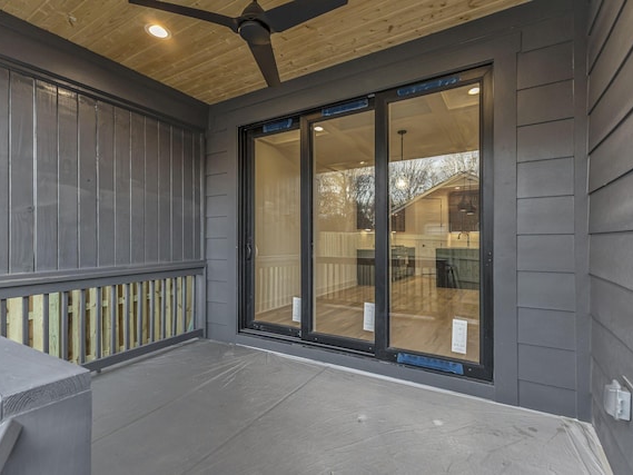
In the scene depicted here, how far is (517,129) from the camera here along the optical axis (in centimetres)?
206

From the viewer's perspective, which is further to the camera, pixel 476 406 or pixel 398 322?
pixel 398 322

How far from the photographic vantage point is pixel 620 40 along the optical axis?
1361 millimetres

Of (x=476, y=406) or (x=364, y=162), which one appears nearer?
(x=476, y=406)

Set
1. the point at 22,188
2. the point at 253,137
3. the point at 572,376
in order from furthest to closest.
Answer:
the point at 253,137 → the point at 22,188 → the point at 572,376

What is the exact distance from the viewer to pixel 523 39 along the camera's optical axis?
2037 mm

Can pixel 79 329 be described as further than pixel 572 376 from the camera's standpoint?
Yes

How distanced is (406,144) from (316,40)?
3.61ft

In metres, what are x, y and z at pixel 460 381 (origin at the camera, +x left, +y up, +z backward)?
(-1.01, -1.01, -2.23)

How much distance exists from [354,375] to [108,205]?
249 cm

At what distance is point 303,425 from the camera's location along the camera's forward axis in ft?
6.13

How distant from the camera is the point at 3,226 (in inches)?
87.4

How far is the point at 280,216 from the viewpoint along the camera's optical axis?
11.6ft

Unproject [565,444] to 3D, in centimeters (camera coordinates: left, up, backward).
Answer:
(-133, -110, -167)

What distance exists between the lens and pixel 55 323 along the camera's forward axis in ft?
8.16

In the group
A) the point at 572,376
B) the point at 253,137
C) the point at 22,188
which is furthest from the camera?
the point at 253,137

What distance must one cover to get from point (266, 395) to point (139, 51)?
282 centimetres

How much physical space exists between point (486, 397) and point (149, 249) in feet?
10.00

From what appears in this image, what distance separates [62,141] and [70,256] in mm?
877

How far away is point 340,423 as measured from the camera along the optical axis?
1888 millimetres

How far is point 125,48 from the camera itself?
256 cm

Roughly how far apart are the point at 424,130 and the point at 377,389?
2246 mm

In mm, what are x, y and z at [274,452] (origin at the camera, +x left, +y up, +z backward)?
(214, -1101, -1650)
